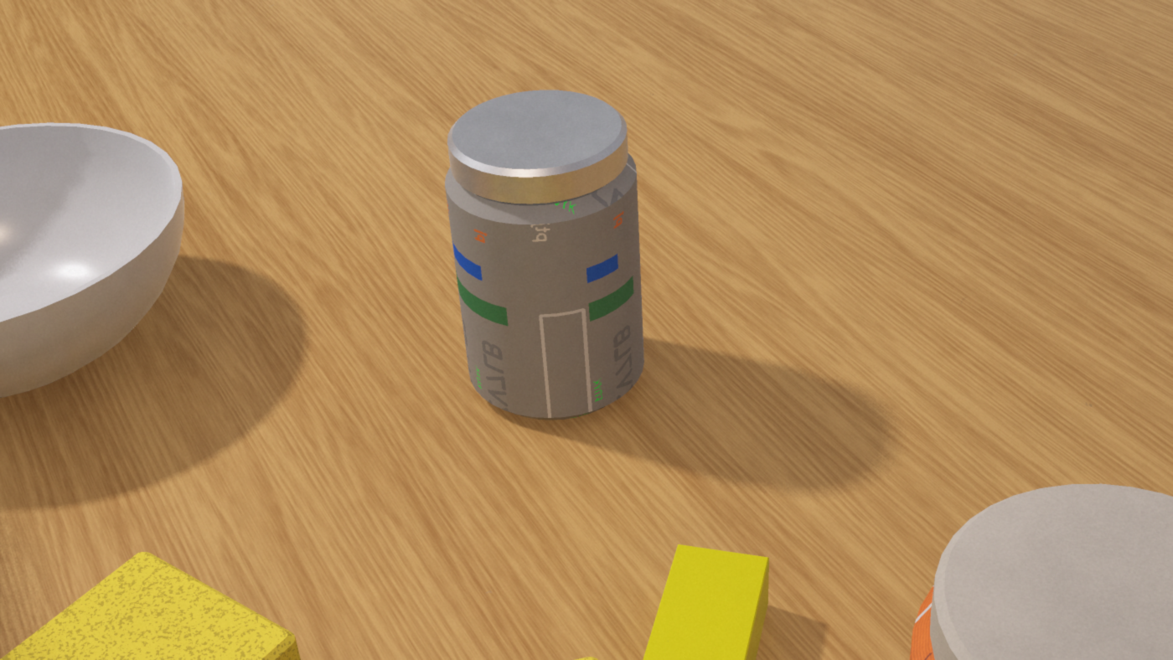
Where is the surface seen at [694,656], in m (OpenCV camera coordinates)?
(0.033, 0.101, 0.448)

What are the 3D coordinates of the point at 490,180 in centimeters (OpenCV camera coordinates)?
(-3.5, -5.4, 52.1)

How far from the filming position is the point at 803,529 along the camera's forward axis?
0.524m

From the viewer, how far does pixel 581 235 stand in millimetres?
530

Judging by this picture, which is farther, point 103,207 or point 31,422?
point 103,207

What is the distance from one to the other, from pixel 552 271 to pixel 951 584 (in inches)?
10.02

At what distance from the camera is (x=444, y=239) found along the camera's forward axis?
0.702 metres

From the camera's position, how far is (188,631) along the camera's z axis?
449 millimetres

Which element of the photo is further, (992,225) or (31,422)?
(992,225)

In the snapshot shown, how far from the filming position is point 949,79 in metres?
0.812

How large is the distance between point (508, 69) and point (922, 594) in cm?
46.5

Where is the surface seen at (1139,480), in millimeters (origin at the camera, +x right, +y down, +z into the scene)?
(205, 56, 535)

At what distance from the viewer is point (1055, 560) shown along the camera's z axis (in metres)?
0.314

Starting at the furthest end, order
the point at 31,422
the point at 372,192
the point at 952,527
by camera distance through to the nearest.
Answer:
1. the point at 372,192
2. the point at 31,422
3. the point at 952,527

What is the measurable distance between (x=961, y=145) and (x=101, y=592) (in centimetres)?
48.7

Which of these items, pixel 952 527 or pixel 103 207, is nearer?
pixel 952 527

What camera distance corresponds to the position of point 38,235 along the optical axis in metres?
0.692

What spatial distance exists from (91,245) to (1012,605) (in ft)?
1.678

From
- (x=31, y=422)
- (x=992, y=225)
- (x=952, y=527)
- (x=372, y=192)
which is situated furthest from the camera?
(x=372, y=192)

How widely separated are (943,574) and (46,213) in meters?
0.520

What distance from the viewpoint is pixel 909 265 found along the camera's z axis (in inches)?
26.03

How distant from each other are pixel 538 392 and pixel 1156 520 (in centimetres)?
28.7

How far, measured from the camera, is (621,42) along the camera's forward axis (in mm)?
877
